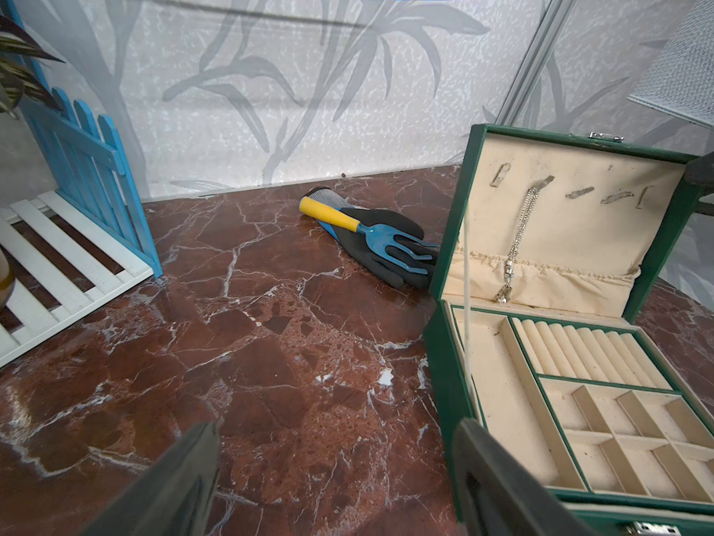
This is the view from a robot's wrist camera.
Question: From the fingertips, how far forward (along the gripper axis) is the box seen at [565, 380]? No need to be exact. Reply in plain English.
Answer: Around 14 cm forward.

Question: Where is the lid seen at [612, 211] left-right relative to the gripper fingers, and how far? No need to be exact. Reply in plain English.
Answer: Best guess: 29 cm to the right.

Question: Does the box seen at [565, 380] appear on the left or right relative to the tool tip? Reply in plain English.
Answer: I'd say right.

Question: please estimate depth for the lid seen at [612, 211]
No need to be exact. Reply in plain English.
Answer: 31 cm from the camera.

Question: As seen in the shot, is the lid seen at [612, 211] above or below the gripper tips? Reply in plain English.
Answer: The lid seen at [612, 211] appears above the gripper tips in the shot.

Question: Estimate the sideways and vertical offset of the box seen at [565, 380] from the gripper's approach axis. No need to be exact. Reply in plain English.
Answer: It's 21 cm to the right and 12 cm down.

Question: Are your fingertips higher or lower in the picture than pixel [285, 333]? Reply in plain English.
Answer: In the picture, the fingertips appear lower than pixel [285, 333].

